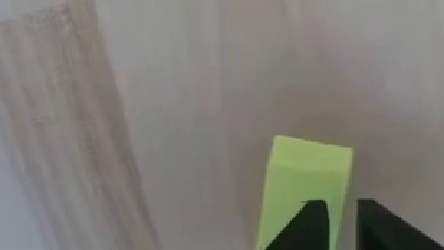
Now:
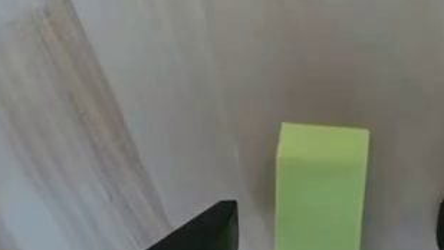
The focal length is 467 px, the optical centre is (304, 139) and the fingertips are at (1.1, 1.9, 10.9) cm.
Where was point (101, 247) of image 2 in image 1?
[76, 243]
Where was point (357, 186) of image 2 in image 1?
[338, 194]
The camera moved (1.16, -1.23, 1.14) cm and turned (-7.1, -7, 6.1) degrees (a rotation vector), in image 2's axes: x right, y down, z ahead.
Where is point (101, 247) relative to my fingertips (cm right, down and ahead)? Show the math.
In image 1: (76, 243)
Lens distortion: small
Corrected for the turn = (76, 243) rotated by (7.1, 7, -6.1) degrees = (155, 199)
Parallax in x = 155 - 101 = 54 px
Pixels from centre = 155 - 304 = -149 px
Depth = (focal length * move right - pixels from centre * move ahead) / parallax = (467 * 1.16 - (-149) * 1.14) / 54 = (541.72 - (-169.86)) / 54 = 711.58 / 54 = 13.2 cm
Right of the camera = (x - centre x) * depth / focal length = (101 - 304) * 13.2 / 467 = -5.7 cm
Down from the camera = (y - centre y) * depth / focal length = (247 - 139) * 13.2 / 467 = 3.1 cm
Offset = (right, down, depth) - fingertips = (-5.7, 3.1, 13.2) - (1.1, 1.9, 10.9) = (-6.8, 1.2, 2.3) cm
If I closed now, would that point be between the fingertips? no
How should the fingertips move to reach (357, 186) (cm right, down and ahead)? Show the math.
In image 1: (338, 194)
Lens distortion: small
Corrected for the turn = (338, 194) rotated by (7.1, 7, -6.1) degrees = (398, 129)
Parallax in y = 129 - 186 = -57 px
Pixels from centre = 129 - 139 = -10 px
Depth = (focal length * move down - pixels from centre * move ahead) / parallax = (467 * (-1.23) - (-10) * 1.14) / (-57) = (-574.41 - (-11.4)) / (-57) = -563.01 / (-57) = 9.9 cm
Right of the camera = (x - centre x) * depth / focal length = (357 - 304) * 9.9 / 467 = 1.1 cm
Down from the camera = (y - centre y) * depth / focal length = (186 - 139) * 9.9 / 467 = 1.0 cm
Offset = (right, down, depth) - fingertips = (1.1, 1.0, 9.9) - (1.1, 1.9, 10.9) = (0.0, -0.9, -1.0) cm
If I closed now, would that point be between the fingertips? maybe
